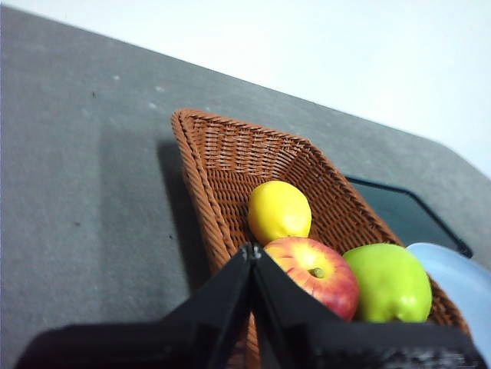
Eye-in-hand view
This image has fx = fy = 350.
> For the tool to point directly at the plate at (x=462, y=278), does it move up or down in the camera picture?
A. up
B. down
B.
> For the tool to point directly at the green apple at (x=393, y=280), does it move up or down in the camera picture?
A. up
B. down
B.
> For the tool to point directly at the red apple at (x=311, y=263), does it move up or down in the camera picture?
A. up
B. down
B.
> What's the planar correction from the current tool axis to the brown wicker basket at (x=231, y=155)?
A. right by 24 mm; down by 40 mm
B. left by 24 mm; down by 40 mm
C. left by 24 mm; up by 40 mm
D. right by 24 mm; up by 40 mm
B.
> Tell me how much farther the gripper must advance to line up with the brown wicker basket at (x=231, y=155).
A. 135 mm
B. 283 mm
B.
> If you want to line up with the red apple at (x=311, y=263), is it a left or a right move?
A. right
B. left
A.
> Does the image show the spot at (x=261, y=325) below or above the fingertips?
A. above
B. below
B.
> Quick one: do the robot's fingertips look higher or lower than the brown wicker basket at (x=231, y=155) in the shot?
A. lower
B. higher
A.
